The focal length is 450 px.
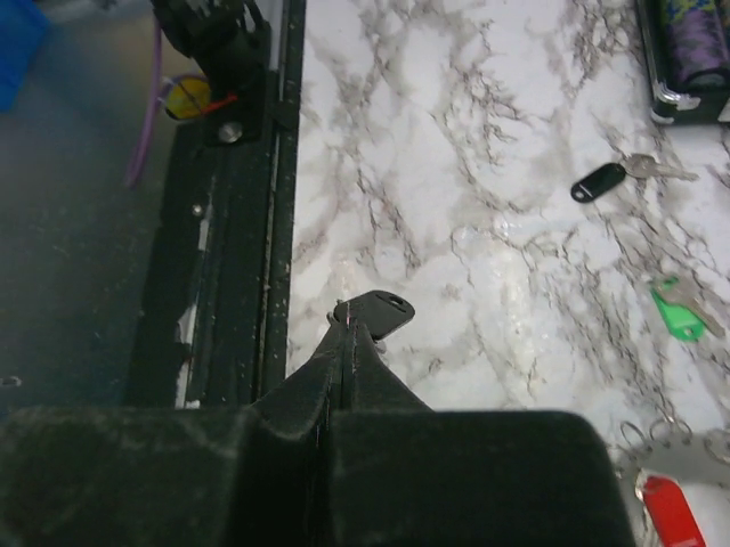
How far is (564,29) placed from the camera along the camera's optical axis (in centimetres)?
45.6

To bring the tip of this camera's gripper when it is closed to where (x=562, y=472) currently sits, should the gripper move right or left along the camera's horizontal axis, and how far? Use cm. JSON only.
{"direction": "right", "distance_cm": 2.0}

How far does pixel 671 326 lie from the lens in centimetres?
31.3

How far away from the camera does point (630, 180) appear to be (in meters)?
0.368

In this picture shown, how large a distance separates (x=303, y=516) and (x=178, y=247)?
43.5 cm

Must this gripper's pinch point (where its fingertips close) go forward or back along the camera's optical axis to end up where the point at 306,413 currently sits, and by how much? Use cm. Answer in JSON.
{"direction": "back", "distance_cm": 7.0}

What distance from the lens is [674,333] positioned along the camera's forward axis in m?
0.310

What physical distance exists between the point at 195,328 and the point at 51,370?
0.154 metres

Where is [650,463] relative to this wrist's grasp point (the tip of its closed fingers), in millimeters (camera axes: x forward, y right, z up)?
(131, 185, -99)

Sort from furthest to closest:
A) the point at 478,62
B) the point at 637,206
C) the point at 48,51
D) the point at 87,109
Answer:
the point at 48,51
the point at 87,109
the point at 478,62
the point at 637,206

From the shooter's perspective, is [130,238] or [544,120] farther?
[130,238]

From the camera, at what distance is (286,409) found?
8.1cm

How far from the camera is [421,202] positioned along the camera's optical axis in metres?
0.408

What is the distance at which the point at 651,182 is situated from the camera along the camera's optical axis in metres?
0.363

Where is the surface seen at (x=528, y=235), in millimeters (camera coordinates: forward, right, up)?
(369, 133, 34)

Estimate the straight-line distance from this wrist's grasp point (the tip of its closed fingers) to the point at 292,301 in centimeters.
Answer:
25.5

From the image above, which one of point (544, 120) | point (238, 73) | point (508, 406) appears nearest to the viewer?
point (508, 406)

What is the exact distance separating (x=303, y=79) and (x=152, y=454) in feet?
1.794

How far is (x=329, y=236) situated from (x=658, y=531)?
321 millimetres

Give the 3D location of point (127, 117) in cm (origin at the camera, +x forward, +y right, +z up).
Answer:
(56.5, -30.7, 20.1)

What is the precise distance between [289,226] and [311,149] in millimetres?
92

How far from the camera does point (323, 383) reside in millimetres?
95

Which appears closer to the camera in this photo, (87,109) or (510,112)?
(510,112)

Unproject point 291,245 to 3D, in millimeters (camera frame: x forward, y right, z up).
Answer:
(424, -72, 29)

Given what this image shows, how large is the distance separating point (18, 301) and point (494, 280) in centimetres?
49.1

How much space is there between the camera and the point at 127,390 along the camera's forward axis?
0.396 m

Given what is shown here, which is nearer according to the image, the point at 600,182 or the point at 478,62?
the point at 600,182
